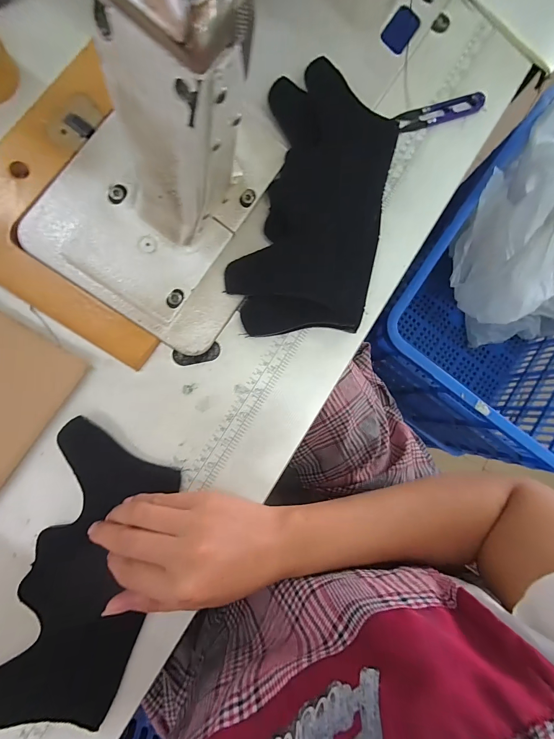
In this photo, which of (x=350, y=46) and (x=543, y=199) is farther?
(x=543, y=199)

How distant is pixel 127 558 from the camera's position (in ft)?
0.718

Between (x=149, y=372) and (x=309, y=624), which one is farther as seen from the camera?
(x=149, y=372)

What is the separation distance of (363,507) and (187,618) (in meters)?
0.173

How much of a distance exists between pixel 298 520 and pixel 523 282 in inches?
20.57

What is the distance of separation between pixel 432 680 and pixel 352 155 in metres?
0.389

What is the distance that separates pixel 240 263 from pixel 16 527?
0.922ft

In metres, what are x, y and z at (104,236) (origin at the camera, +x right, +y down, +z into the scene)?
(-0.141, -0.109, 0.264)

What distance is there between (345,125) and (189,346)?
25.9 centimetres

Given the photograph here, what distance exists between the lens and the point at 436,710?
0.485 ft

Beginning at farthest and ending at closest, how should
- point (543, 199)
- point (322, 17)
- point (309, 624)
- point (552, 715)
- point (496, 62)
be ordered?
1. point (543, 199)
2. point (496, 62)
3. point (322, 17)
4. point (309, 624)
5. point (552, 715)

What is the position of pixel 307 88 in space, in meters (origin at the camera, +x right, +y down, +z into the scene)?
(0.029, -0.261, 0.301)

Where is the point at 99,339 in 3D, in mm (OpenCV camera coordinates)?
(-152, -26, 277)

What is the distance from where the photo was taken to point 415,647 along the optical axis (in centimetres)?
17.4

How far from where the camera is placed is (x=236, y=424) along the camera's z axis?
286 millimetres

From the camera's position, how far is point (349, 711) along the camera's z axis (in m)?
0.163

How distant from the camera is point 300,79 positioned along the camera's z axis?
0.297m

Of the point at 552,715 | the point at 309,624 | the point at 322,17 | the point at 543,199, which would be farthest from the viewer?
the point at 543,199

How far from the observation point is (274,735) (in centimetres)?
18.2

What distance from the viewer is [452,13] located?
13.67 inches

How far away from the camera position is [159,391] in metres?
0.280

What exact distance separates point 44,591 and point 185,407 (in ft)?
0.576

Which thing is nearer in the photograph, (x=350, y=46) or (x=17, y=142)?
(x=17, y=142)
